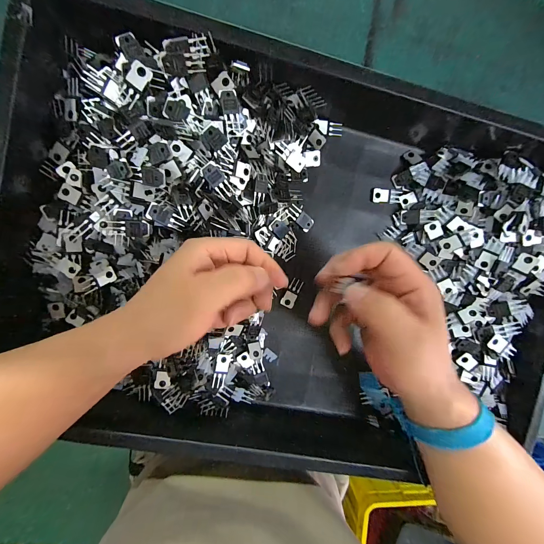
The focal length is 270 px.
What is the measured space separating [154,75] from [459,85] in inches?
13.35

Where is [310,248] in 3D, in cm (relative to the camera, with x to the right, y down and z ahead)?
(4.4, -2.7, 31.2)

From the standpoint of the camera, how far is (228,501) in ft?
0.931

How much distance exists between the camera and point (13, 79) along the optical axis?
0.686ft

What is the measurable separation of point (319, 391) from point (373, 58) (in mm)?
393

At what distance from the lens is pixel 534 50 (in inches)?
13.05

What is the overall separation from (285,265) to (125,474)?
457 mm

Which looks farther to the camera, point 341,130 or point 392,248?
point 341,130

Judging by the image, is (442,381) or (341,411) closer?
(442,381)

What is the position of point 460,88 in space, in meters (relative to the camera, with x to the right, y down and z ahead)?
(0.224, -0.218, 0.321)

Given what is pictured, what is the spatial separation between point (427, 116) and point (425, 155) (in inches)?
1.56

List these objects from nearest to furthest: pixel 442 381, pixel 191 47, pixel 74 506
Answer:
pixel 442 381 < pixel 191 47 < pixel 74 506

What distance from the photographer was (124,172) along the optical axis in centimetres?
23.2

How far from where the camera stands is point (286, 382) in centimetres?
32.5

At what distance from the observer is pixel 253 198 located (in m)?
0.275

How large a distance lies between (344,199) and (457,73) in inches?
8.08

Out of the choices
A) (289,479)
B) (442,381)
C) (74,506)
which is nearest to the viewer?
(442,381)

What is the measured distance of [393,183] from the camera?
0.314 meters

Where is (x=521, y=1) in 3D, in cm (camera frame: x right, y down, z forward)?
(29.8, -32.3, 32.4)

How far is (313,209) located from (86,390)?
26.2 centimetres

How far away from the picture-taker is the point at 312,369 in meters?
0.328

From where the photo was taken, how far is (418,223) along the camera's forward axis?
0.996ft

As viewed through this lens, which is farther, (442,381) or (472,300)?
(472,300)
